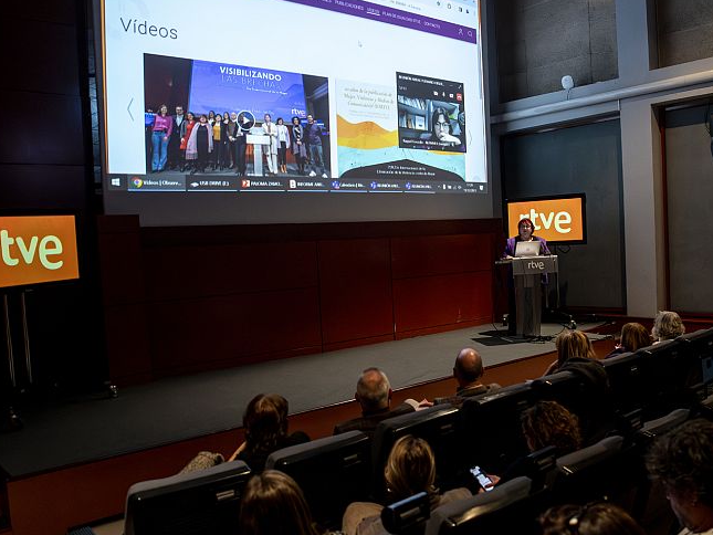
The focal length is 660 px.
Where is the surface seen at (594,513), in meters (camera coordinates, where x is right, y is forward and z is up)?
(0.39, 1.06, -0.40)

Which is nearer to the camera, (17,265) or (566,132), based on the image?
(17,265)

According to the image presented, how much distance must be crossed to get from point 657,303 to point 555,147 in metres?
2.36

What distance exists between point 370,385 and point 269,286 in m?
3.26

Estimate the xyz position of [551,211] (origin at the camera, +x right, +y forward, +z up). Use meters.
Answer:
(2.19, 7.34, 0.63)

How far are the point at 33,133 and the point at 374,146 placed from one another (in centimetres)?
298

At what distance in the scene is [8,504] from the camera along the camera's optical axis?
130 inches

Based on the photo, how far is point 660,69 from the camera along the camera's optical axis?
706cm

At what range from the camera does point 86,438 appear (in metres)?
3.90

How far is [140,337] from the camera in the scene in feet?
17.1

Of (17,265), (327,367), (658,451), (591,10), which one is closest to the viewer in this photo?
(658,451)

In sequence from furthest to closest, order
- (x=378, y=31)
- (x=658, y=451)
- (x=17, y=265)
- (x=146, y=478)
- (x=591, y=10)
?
(x=591, y=10) → (x=378, y=31) → (x=17, y=265) → (x=146, y=478) → (x=658, y=451)

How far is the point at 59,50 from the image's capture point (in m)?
5.39

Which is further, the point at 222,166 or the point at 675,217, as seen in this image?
the point at 675,217

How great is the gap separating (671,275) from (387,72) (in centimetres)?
391

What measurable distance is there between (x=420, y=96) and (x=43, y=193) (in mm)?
3710

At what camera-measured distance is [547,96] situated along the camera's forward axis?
8.14 m

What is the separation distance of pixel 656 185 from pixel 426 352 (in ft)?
11.1

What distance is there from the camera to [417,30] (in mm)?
6941

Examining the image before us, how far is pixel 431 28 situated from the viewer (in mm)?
7070

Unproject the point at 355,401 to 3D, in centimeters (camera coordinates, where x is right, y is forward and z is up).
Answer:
(-1, 446, -91)

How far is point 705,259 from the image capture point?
23.0ft

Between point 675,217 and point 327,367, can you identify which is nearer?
point 327,367
